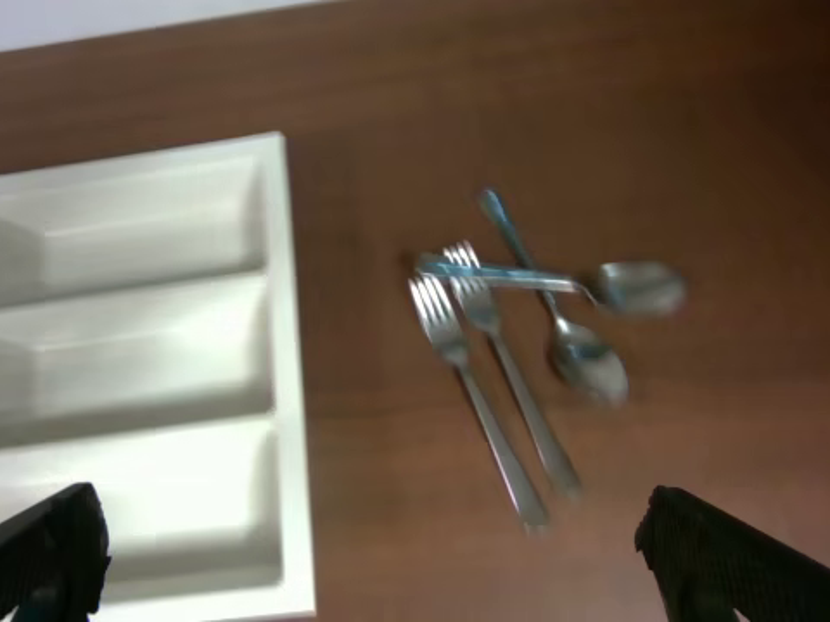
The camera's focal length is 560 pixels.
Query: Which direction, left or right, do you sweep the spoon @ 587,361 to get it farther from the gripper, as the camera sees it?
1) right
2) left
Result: 1)
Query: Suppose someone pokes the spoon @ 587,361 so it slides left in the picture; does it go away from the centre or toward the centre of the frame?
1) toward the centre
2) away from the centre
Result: 1)
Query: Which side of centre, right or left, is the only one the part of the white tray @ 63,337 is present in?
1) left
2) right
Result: 1)
